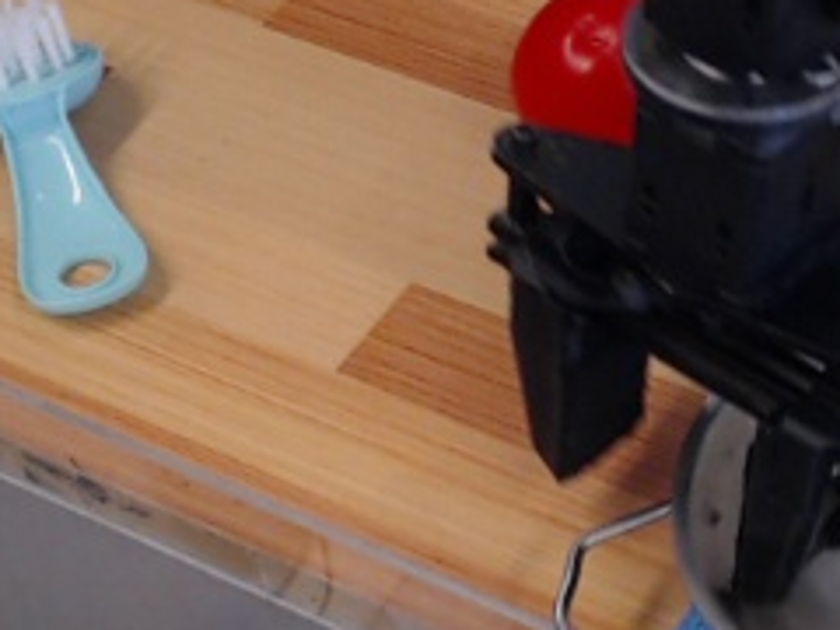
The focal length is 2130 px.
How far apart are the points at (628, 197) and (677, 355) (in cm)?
3.7
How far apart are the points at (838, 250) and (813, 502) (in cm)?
4.5
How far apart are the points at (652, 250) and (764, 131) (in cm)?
4.3
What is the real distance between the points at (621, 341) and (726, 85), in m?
0.091
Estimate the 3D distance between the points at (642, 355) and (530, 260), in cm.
4.2
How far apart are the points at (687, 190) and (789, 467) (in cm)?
5.2
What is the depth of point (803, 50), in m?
0.338
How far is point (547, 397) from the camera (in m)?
0.409
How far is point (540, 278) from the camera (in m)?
0.393
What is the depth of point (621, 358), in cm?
41.9
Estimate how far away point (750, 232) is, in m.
0.355
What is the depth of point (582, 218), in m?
0.383
